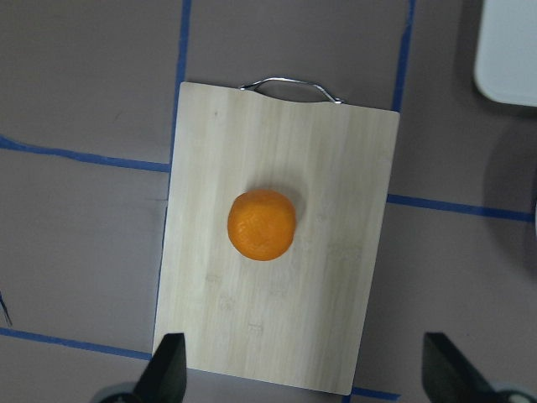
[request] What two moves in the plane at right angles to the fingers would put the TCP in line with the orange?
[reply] Left: 22 mm / up: 17 mm.
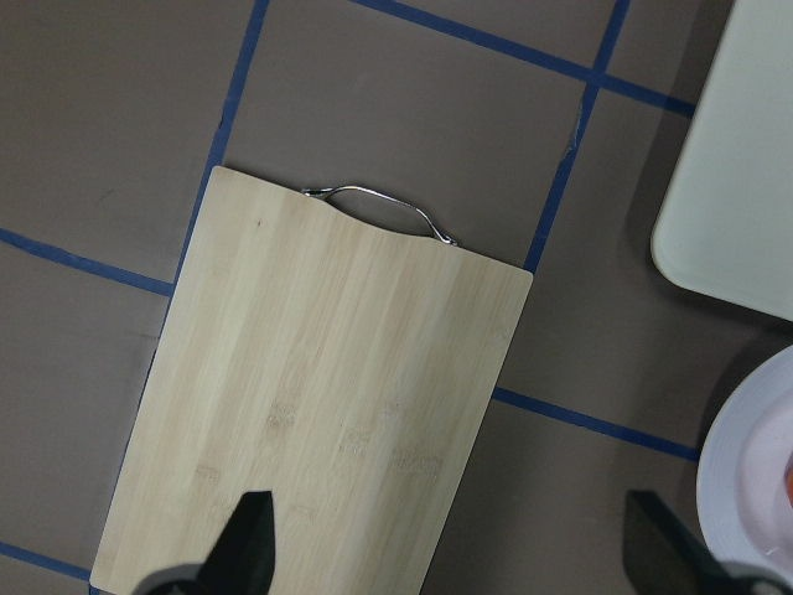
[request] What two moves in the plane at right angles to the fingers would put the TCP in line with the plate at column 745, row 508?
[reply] Right: 239 mm / down: 124 mm.
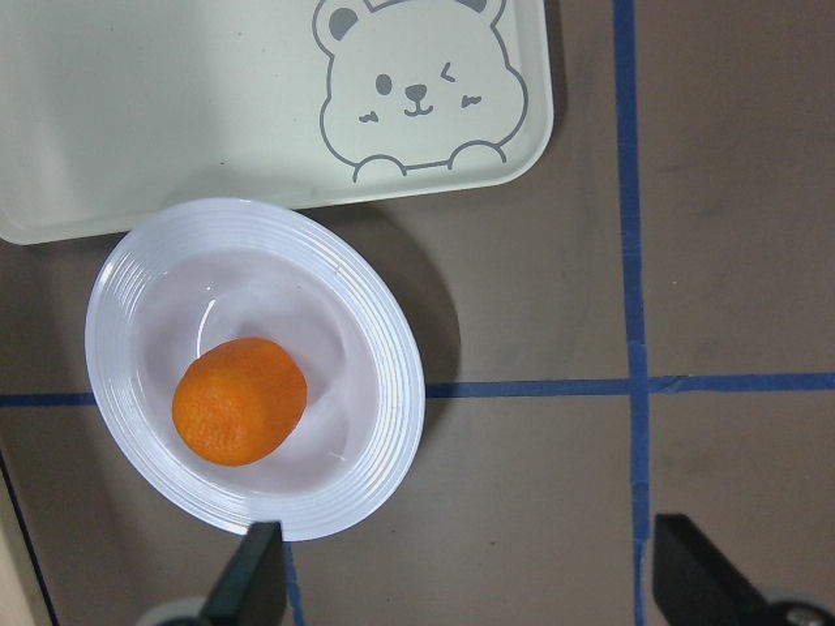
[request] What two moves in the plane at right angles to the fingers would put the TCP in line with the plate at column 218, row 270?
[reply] Left: 134 mm / up: 60 mm.
